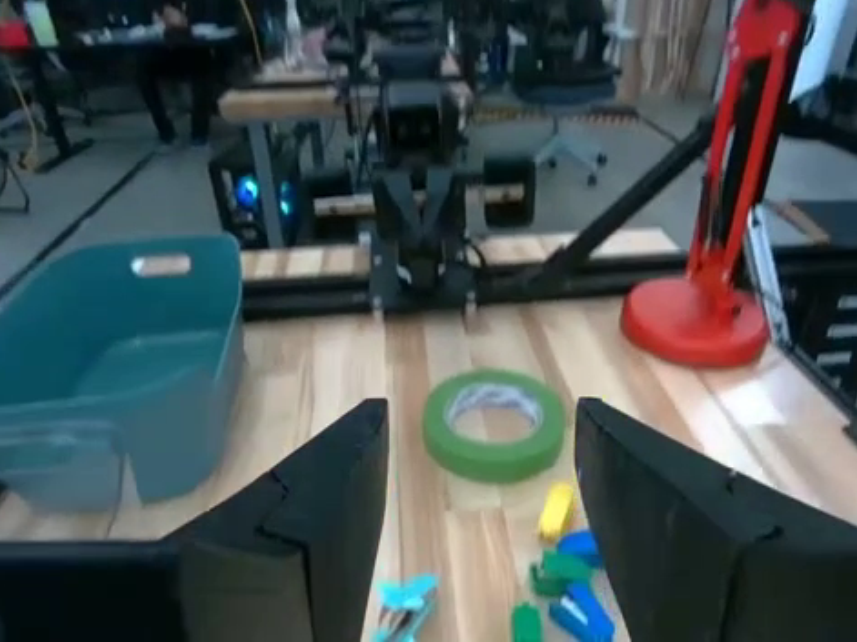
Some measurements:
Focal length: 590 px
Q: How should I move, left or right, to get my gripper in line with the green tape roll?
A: Right
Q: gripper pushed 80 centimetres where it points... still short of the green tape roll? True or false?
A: False
